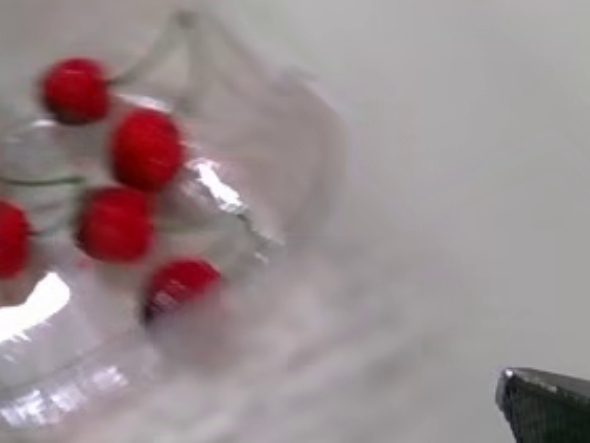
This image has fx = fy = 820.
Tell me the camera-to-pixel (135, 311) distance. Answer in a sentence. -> It's 11.3 inches away.
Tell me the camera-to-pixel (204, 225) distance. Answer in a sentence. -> It's 12.0 inches away.
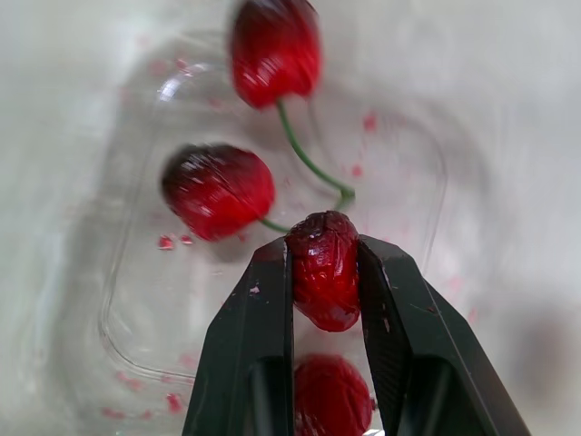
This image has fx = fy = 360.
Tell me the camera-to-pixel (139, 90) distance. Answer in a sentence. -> It's 4.2 inches away.
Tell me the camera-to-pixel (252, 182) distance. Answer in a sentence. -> It's 4.0 inches away.
